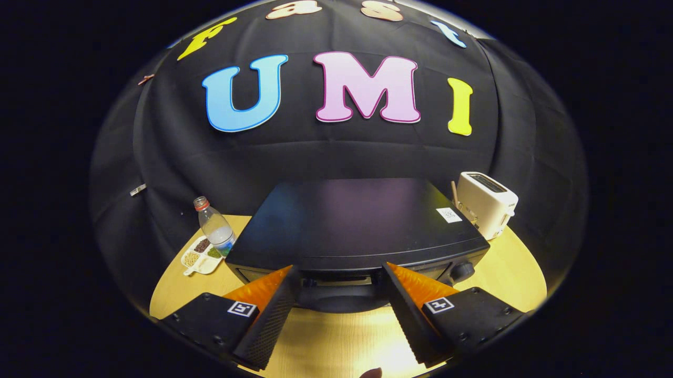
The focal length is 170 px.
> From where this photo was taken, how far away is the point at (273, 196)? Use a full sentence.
The camera depth at the point at (273, 196) is 28.5 cm.
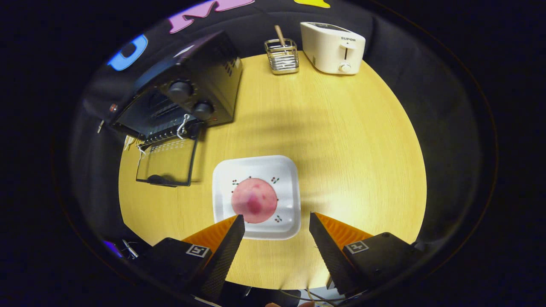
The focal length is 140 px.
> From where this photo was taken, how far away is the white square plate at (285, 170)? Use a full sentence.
The camera depth at the white square plate at (285, 170) is 23.4 cm.
